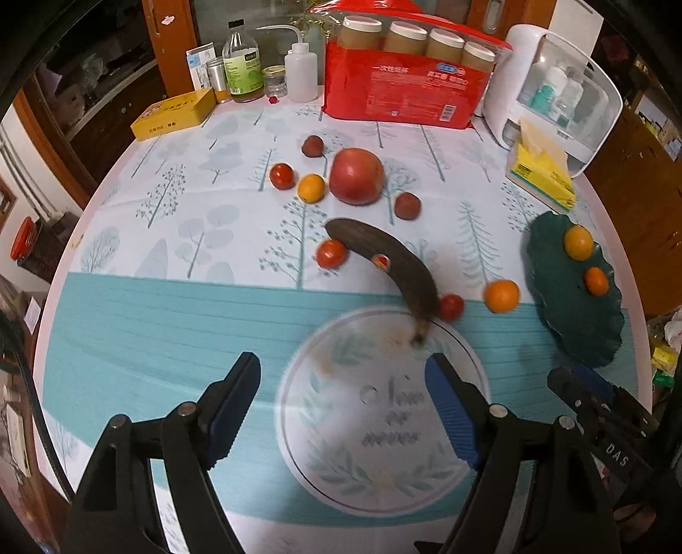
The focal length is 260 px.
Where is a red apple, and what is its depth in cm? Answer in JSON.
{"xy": [356, 177], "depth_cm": 26.0}
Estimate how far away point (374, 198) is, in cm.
31.1
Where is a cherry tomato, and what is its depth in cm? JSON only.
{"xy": [330, 255], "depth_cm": 25.2}
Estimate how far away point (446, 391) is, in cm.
8.9
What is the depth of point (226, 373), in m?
0.221
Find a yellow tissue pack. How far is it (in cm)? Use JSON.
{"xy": [536, 164], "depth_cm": 30.4}
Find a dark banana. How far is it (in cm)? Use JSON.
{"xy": [375, 245], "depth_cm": 24.9}
